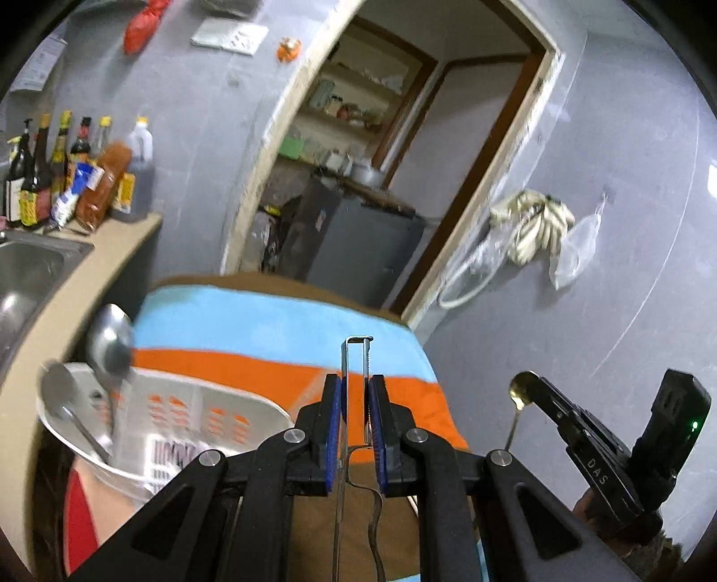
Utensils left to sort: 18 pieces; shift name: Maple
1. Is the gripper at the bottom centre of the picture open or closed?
It is mostly closed, with its jaws around a thin metal object.
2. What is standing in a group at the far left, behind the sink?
Bottles and packets
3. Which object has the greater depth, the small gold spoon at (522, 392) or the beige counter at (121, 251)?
the beige counter
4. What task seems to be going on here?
Kitchen utensils seem to be getting sorted or moved using two grippers.
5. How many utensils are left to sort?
There are 18 pieces left to sort.
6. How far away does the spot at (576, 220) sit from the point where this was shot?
625 millimeters
